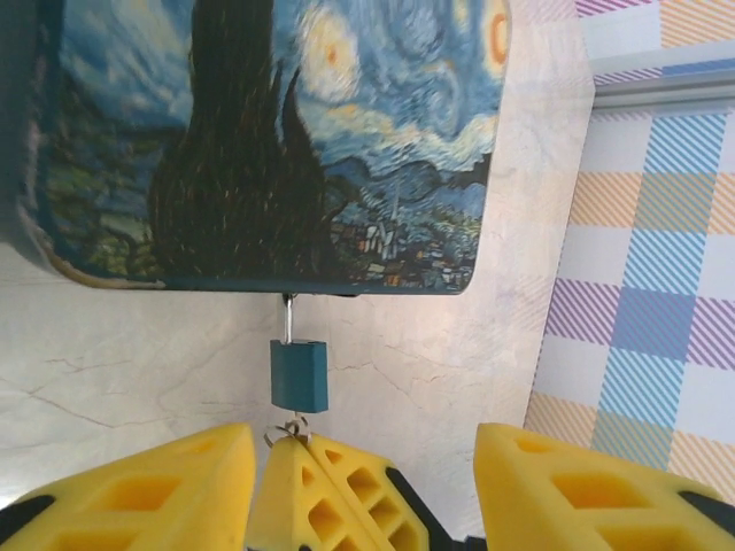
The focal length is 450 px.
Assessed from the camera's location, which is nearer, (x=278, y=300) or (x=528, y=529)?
(x=528, y=529)

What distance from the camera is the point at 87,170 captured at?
72 mm

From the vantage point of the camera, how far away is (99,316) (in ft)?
0.488

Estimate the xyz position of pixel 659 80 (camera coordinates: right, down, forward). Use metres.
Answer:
(0.435, -0.286, 0.649)

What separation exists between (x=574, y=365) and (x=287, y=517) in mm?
605

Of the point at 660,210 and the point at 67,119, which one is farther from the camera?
the point at 660,210

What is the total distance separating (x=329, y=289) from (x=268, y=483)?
82 mm

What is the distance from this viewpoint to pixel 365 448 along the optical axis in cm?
29.2

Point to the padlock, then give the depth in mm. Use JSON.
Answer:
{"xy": [300, 372], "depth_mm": 154}

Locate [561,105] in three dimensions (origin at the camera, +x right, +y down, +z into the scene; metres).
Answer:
(0.240, -0.206, 0.536)

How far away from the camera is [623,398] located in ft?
1.982

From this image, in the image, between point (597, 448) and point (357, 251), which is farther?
point (597, 448)

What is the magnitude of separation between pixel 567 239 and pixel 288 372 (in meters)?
0.651

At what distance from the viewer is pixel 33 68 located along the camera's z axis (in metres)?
0.065

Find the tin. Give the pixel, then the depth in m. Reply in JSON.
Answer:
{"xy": [265, 138], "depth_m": 0.100}

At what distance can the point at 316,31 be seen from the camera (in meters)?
0.107

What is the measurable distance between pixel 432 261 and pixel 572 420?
57.3 centimetres

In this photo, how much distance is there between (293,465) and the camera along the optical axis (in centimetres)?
15.5

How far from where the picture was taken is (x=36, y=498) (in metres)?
0.062
